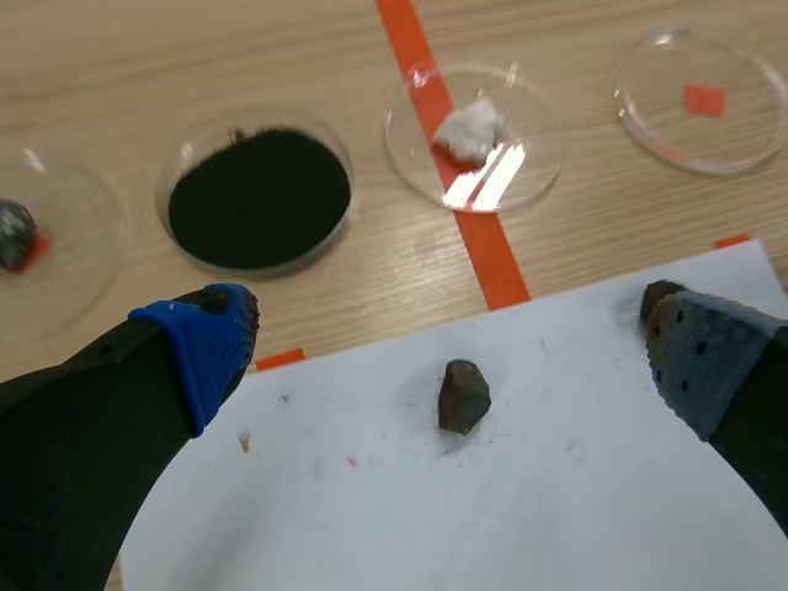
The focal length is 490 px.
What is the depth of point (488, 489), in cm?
18.9
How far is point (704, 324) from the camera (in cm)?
9.0
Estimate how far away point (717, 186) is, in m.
0.244
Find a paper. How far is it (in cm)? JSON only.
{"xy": [406, 505], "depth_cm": 18.5}
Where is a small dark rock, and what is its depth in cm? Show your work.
Position in the image: (464, 397)
Edges: (456, 432), (474, 363)
Size in pixels = √((474 - 456)² + (432 - 363)²) = 71 px
Physical size ≈ 2.8 cm
Distance from the camera = focal length · physical size / size in pixels = 490 · 2.8 / 71 = 19.3 cm
